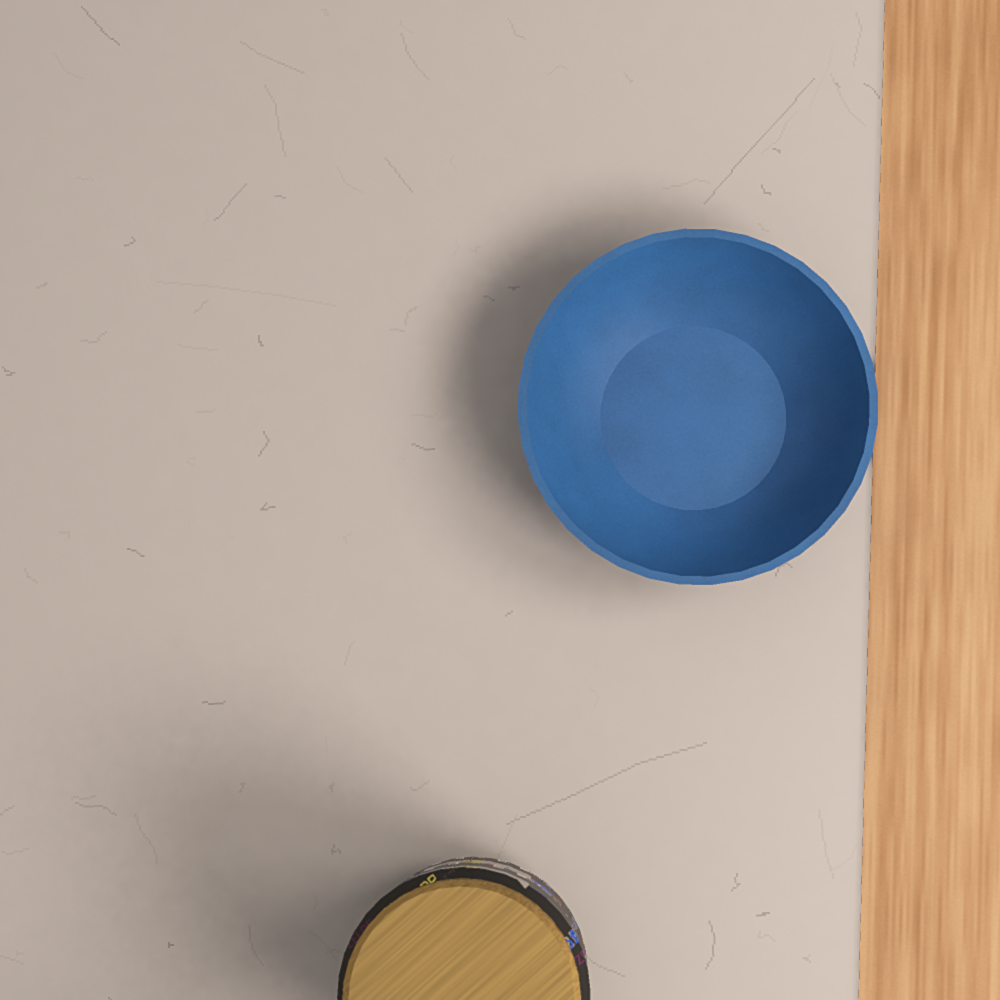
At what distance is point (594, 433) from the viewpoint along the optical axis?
90.1cm

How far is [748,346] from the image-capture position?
0.91 metres

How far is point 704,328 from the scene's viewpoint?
0.91 m

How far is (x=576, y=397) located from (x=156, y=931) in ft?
0.79

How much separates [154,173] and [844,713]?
316 mm

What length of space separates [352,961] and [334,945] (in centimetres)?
12.0

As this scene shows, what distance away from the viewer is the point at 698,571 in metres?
0.87

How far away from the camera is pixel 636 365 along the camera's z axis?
2.969ft

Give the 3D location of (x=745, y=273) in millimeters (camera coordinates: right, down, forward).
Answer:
(86, -80, 889)

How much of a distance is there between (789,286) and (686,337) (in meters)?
0.04

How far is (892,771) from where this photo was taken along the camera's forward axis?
0.89 m

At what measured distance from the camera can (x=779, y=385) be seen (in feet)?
2.96

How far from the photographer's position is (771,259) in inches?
34.62

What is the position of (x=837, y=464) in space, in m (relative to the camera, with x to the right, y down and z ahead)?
(0.118, -0.012, 0.880)
